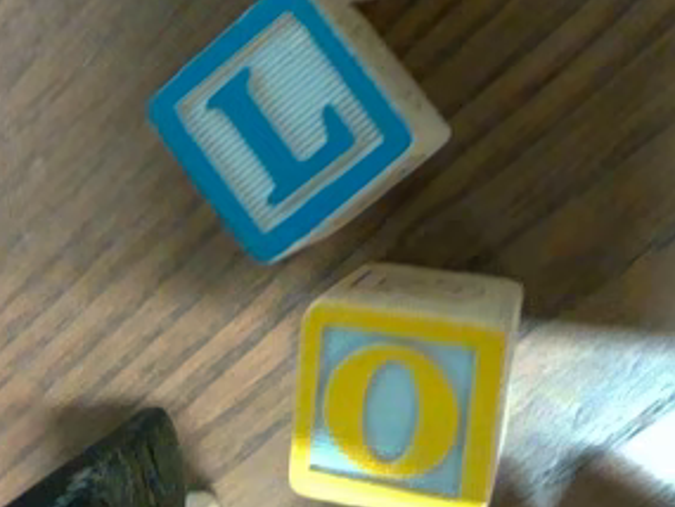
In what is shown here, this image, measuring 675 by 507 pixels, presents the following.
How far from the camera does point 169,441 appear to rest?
0.102 m

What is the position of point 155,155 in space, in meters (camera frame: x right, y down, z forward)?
(-0.033, -0.018, 0.147)

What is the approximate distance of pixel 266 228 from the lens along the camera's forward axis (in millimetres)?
112

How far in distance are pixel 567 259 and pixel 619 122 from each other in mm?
25

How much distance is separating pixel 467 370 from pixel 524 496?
0.046m

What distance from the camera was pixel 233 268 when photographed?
14.6 cm

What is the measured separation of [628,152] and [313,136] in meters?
0.054

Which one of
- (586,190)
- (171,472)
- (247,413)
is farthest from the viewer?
(247,413)

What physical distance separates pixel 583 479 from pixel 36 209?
0.371 ft

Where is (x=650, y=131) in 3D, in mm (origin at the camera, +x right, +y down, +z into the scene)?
(52, -20, 121)

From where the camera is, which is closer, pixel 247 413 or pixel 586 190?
pixel 586 190

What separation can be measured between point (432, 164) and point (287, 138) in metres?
0.033

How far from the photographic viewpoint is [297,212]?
0.362 ft

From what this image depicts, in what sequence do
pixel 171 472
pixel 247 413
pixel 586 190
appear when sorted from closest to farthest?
pixel 171 472, pixel 586 190, pixel 247 413

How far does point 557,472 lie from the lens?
0.444 ft

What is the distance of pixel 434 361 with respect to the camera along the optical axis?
0.106 meters

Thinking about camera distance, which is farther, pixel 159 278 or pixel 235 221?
pixel 159 278

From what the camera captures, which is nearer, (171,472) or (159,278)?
(171,472)

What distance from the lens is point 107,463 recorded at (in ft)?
0.278

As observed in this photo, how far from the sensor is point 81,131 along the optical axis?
0.150m

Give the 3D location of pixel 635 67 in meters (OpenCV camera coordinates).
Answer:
(0.049, -0.031, 0.120)

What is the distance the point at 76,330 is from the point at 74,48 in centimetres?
5.3

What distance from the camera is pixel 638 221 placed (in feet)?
0.406
